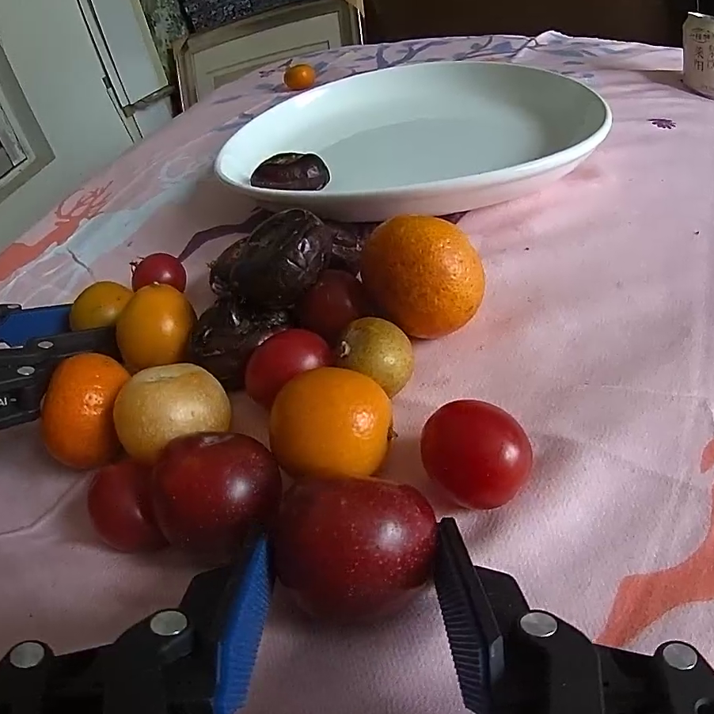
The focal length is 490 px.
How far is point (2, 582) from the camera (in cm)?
13.5
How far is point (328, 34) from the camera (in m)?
1.021
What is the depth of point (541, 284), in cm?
18.7
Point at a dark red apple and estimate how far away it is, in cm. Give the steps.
Position in the image: (357, 543)
Opposite edges: (274, 550), (433, 550)
Apparent size = 433 − 274 = 159 px
Physical size ≈ 3.6 cm
Depth = focal length × physical size ÷ apparent size = 490 × 3.6 ÷ 159 = 11.1 cm
